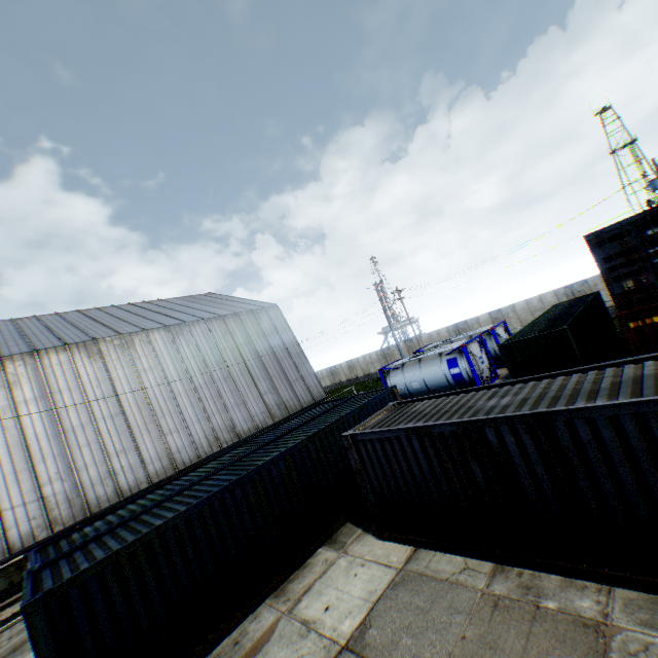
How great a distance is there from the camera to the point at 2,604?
13453 millimetres

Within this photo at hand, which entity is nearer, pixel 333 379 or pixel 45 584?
pixel 45 584

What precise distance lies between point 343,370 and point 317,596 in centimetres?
4295

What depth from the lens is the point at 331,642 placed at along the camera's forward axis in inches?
252

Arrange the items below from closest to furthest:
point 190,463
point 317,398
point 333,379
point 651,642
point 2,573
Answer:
point 651,642 < point 2,573 < point 190,463 < point 317,398 < point 333,379

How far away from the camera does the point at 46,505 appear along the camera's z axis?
1578 centimetres

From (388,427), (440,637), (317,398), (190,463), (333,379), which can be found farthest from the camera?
(333,379)

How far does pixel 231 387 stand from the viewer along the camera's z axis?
24.1 meters

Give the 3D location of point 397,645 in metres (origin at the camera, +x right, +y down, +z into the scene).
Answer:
(1.21, 5.60, 5.83)

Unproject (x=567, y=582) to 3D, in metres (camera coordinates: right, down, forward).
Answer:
(4.19, 4.47, 5.80)

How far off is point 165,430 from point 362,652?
1786 centimetres

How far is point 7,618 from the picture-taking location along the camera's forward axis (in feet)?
43.8

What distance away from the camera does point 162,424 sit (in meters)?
20.4

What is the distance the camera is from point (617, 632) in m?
4.75

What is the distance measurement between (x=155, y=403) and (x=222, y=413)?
14.0 feet

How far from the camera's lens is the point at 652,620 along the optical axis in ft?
15.6

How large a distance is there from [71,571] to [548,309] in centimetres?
2526

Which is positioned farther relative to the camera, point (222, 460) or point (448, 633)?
point (222, 460)

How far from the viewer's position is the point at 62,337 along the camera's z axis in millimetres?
21219

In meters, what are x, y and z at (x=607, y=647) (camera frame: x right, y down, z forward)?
(3.91, 4.48, 4.63)

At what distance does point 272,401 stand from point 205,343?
674 cm

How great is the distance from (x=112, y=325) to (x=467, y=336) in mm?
26633

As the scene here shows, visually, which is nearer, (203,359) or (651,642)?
(651,642)
